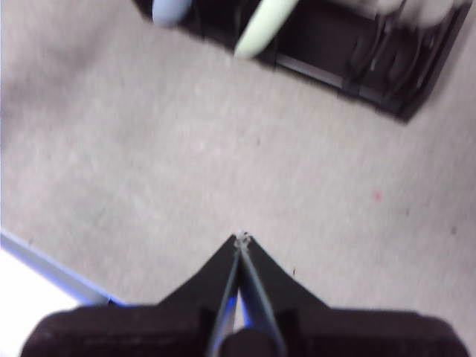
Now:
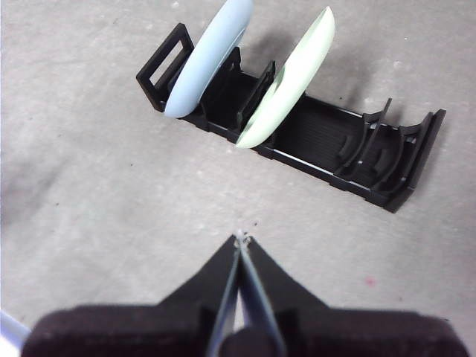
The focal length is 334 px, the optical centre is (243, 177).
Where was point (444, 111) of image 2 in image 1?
[468, 7]
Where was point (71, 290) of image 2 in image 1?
[76, 212]
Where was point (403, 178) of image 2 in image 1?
[418, 84]
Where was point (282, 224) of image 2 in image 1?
[287, 141]
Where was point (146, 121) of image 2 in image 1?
[135, 33]
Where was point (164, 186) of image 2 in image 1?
[160, 105]
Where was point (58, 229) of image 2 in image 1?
[55, 153]
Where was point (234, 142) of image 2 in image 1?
[233, 51]
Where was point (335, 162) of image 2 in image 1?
[345, 69]
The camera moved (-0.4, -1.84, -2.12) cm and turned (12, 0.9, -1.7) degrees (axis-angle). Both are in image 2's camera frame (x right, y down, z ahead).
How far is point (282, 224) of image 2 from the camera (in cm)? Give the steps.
Match in image 1: (287, 141)
Lens distortion: small
With the camera's turn undone = (287, 141) rotated by (-12, -0.9, 1.7) degrees = (282, 212)
Disparity in y = 212 - 224 = -12 px
Pixels from centre = 212 - 177 = 35 px
Depth = (focal length × move down - pixels from centre × move ahead) / disparity = (334 × (-1.84) - 35 × (-2.12)) / (-12) = (-614.56 - (-74.2)) / (-12) = -540.36 / (-12) = 45.0 cm
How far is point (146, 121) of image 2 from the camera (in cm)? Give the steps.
Match in image 1: (135, 33)
Lens distortion: small
With the camera's turn undone = (135, 33) rotated by (-12, -0.9, 1.7) degrees = (139, 107)
Disparity in y = 107 - 121 = -14 px
Pixels from centre = 107 - 177 = -70 px
Depth = (focal length × move down - pixels from centre × move ahead) / disparity = (334 × (-1.84) - (-70) × (-2.12)) / (-14) = (-614.56 - 148.4) / (-14) = -762.96 / (-14) = 54.5 cm
